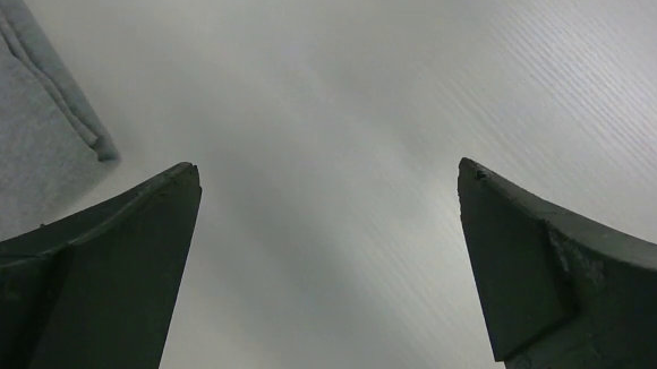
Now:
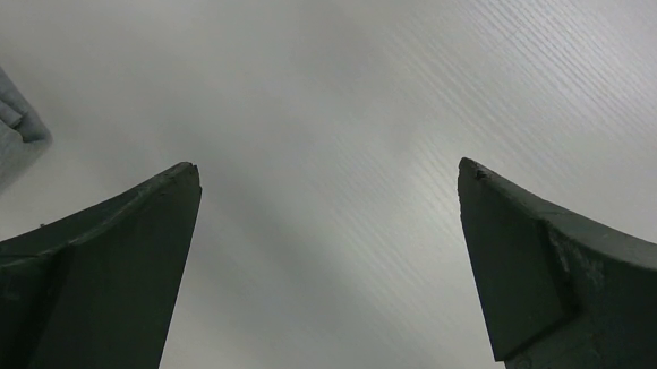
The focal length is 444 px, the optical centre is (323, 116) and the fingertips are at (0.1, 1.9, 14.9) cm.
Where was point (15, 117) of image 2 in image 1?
[92, 138]
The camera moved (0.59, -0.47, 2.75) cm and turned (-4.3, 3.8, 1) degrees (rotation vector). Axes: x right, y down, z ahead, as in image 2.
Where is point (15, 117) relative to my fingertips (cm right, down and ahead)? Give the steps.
Same point in image 1: (92, 138)
Lens distortion: small
Without the rotation = (92, 138) rotated by (4.3, -3.8, -1) degrees = (54, 109)
Disparity in x = 54 - 15 = 39 px
Pixels from centre = 54 - 323 = -269 px
Depth = (focal length * move right - pixels from centre * move ahead) / disparity = (444 * 0.59 - (-269) * 2.75) / 39 = (261.96 - (-739.75)) / 39 = 1001.71 / 39 = 25.7 cm
Right of the camera: about -18.1 cm
Down from the camera: about 0.1 cm
From the fingertips = (right, down, depth) - fingertips = (-18.1, 0.1, 25.7) - (0.1, 1.9, 14.9) = (-18.2, -1.8, 10.8) cm
Between the fingers? no
